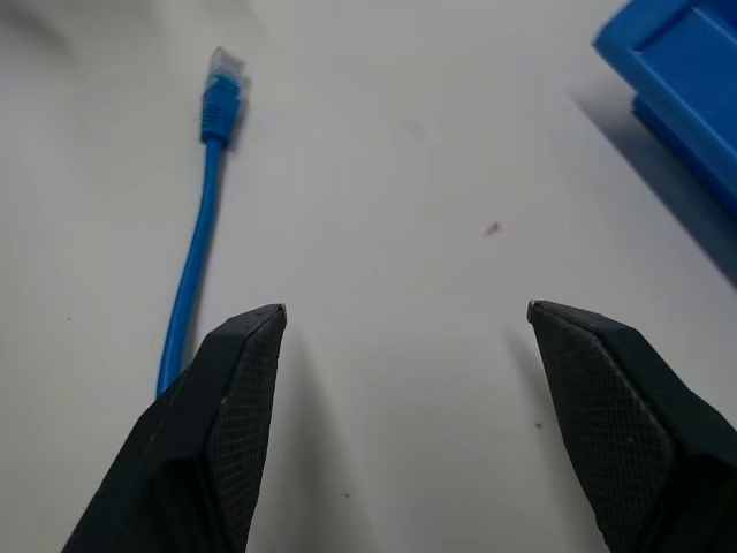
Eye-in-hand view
whether the spot at pixel (x=384, y=452) is farther from the viewer than the spot at pixel (x=212, y=66)
(a) No (b) Yes
Answer: a
For this photo, is the spot at pixel (x=677, y=17) or the spot at pixel (x=204, y=351) closer to the camera?
(a) the spot at pixel (x=204, y=351) (b) the spot at pixel (x=677, y=17)
Answer: a
Find the depth of the spot at pixel (x=715, y=166).
(a) 7.1 cm (b) 53.0 cm (c) 27.1 cm (d) 13.9 cm
Answer: d
The spot at pixel (x=472, y=254) — depth?
(a) 4.9 cm (b) 8.4 cm (c) 14.6 cm (d) 25.3 cm
Answer: c
